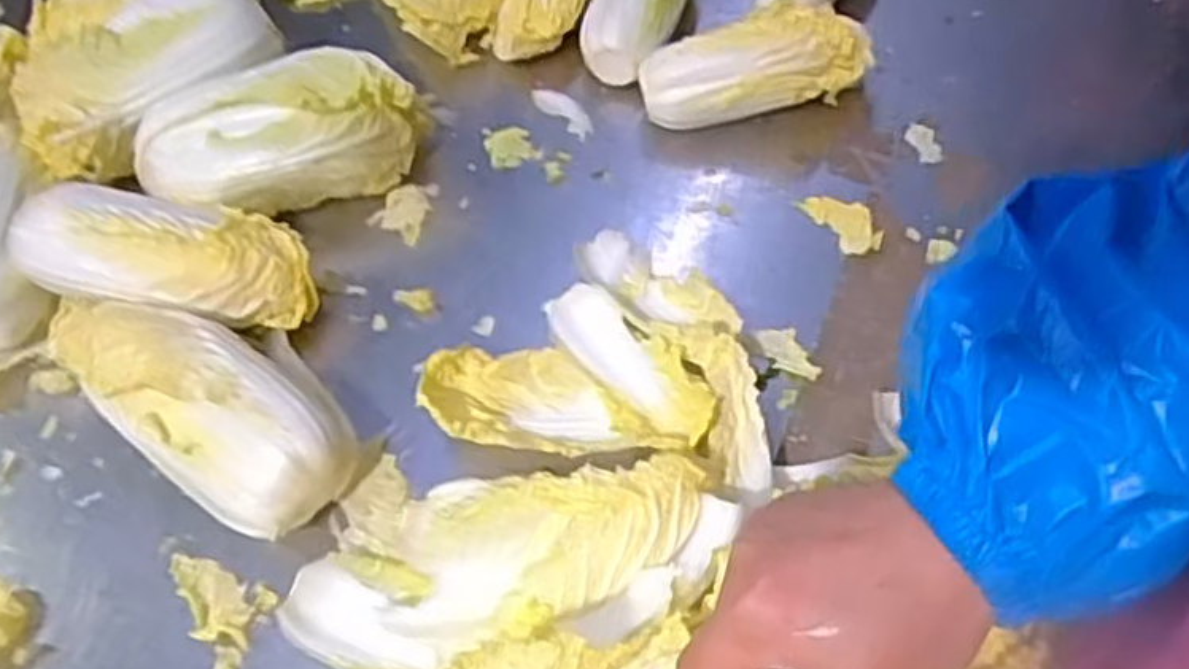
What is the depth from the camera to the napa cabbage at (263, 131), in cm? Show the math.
Opposite edges: (134, 166), (426, 110)
Physical size across the view ≈ 17.0 cm
Size in pixels = √((426 - 134)² + (166 - 110)²) = 297 px
Focal length ≈ 1030 px
Distance from the camera = focal length · physical size / size in pixels = 1030 · 17.0 / 297 = 59.0 cm
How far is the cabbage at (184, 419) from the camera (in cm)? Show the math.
Opposite edges: (64, 298), (303, 525)
Physical size across the view ≈ 16.5 cm
Size in pixels = √((303 - 64)² + (525 - 298)²) = 330 px
Distance from the camera = focal length · physical size / size in pixels = 1030 · 16.5 / 330 = 51.5 cm
